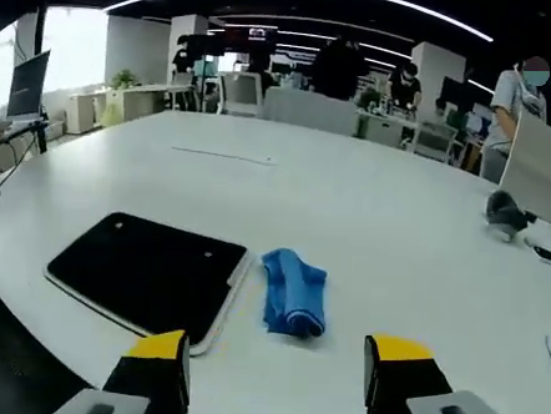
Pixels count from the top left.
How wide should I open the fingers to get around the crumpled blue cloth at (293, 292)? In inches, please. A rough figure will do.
2 inches
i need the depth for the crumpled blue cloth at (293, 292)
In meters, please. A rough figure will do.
0.23 meters
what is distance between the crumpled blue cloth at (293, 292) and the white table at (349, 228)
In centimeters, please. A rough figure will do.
21 centimeters
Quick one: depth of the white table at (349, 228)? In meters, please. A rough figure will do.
0.41 meters
